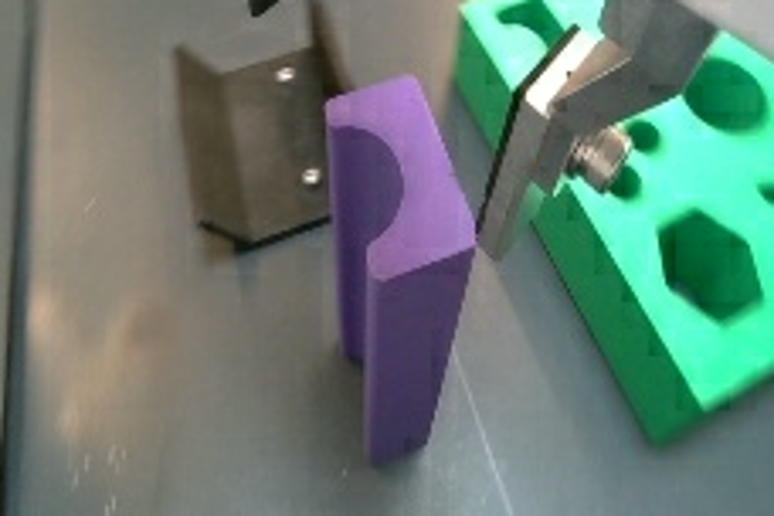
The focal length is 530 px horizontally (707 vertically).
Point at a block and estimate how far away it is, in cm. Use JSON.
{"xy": [405, 235], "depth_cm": 16.7}
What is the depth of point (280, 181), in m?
0.357
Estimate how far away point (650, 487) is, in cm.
27.3
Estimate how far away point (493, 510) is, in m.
0.269
